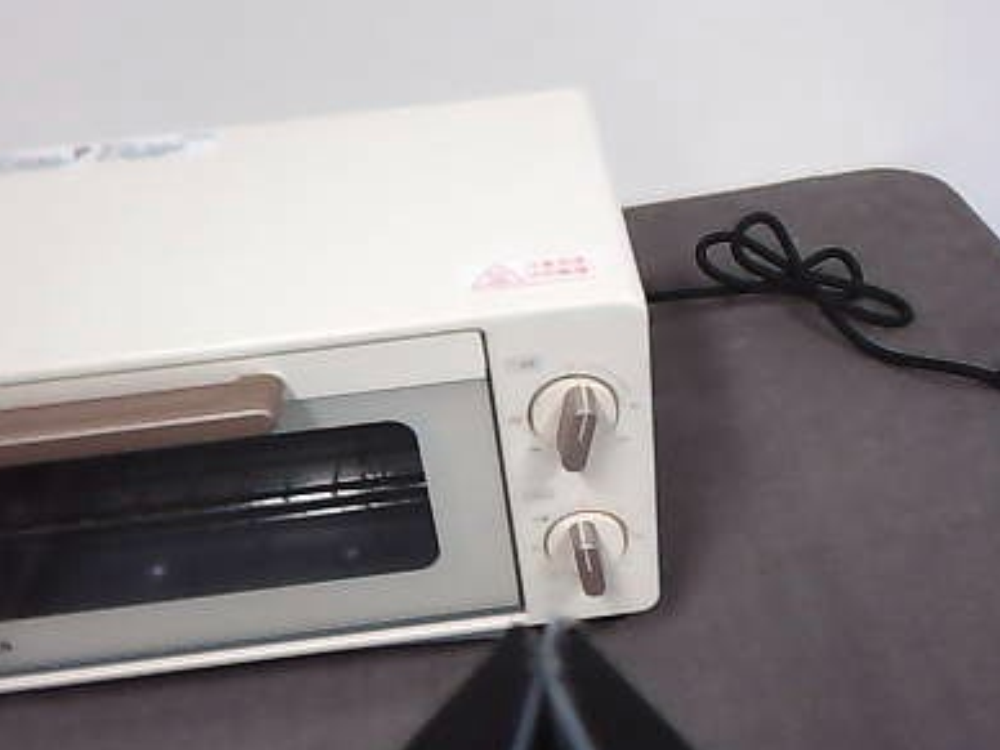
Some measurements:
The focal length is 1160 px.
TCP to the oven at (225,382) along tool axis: 31 centimeters.
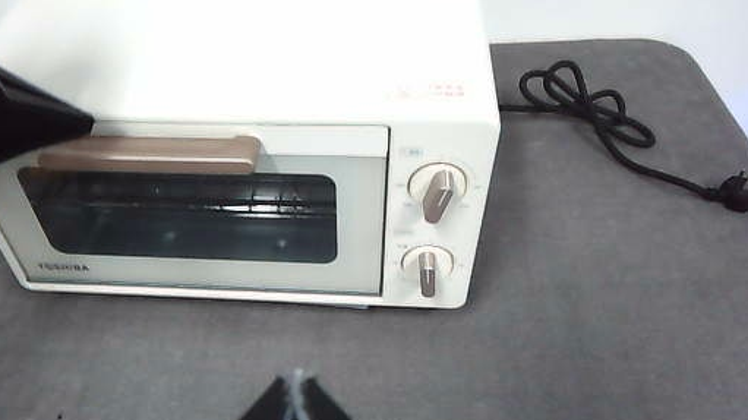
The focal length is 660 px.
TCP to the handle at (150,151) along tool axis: 29 centimeters.
